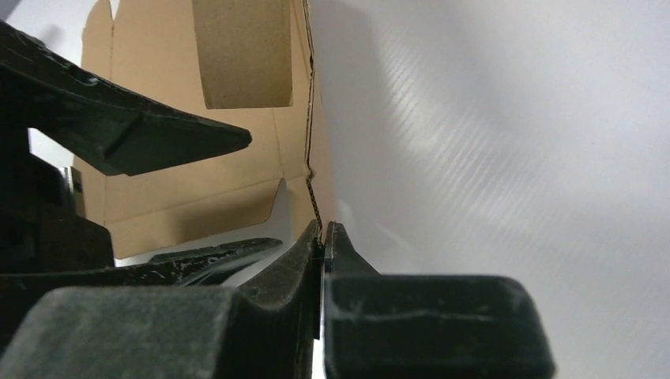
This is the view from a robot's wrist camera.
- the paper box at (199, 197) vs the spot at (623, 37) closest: spot at (623, 37)
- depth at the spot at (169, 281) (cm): 13
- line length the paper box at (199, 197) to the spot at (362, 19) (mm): 184
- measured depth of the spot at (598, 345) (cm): 17
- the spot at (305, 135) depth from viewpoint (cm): 25
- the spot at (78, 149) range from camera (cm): 15
